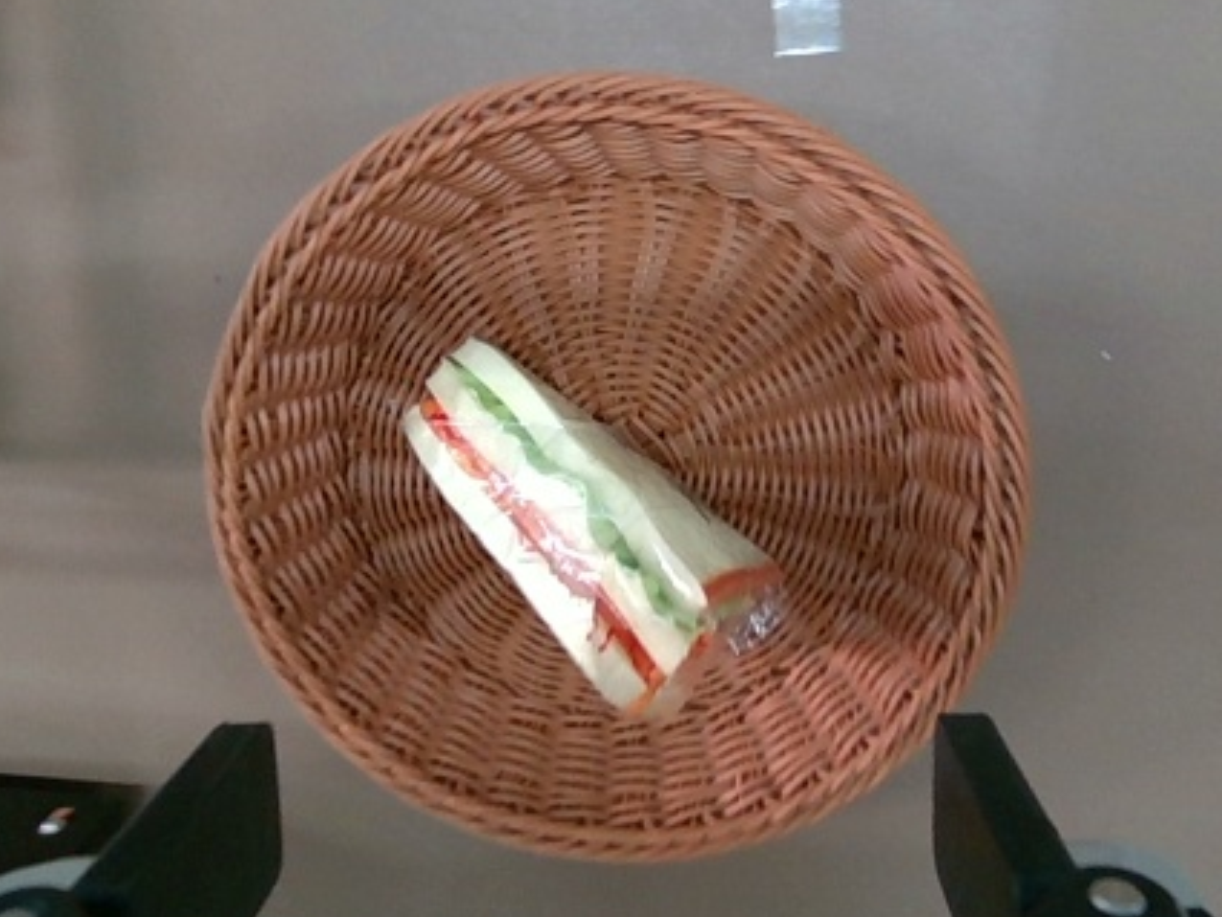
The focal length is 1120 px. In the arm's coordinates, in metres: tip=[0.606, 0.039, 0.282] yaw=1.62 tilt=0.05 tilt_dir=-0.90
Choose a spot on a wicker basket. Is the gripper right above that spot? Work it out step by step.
Wicker basket: at (662, 240)
Where the gripper would land: (674, 327)
Error right in the image ≈ -0.004 m
Error up in the image ≈ 0.034 m
Image right, in the arm's axes = (cos(yaw), sin(yaw)) = (cos(1.62), sin(1.62)) = (-0.049, 0.999)
Image up, in the arm's axes = (-sin(yaw), cos(yaw)) = (-0.999, -0.049)
Move = error right × image right + error up × image up = -0.004 × (-0.049, 0.999) + 0.034 × (-0.999, -0.049) = (-0.034, -0.006) m
Target = tip + move = (0.606, 0.039) + (-0.034, -0.006) = (0.572, 0.033) m
Distance to move = √((-0.034)² + (-0.006)²) = 0.035 m
Lined up (within 0.02 m)? 0.035 ≥ 0.02, so no
